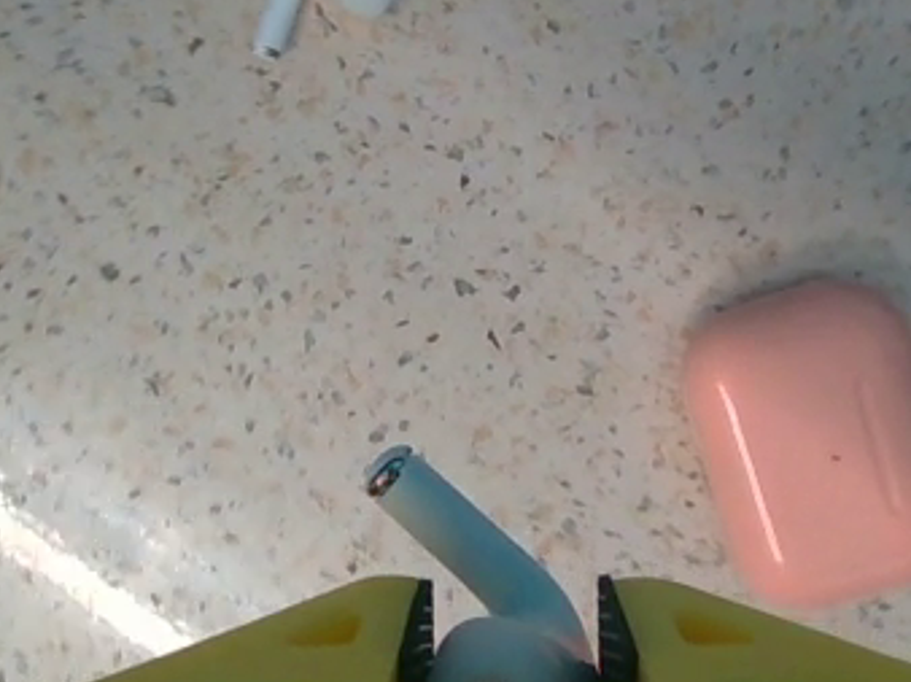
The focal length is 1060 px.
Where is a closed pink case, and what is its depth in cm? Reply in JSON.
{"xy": [823, 438], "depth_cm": 19.1}
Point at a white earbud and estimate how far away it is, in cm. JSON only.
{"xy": [497, 672], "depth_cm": 8.4}
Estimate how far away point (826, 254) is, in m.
0.21
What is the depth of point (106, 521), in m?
0.21
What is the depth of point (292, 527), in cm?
21.3
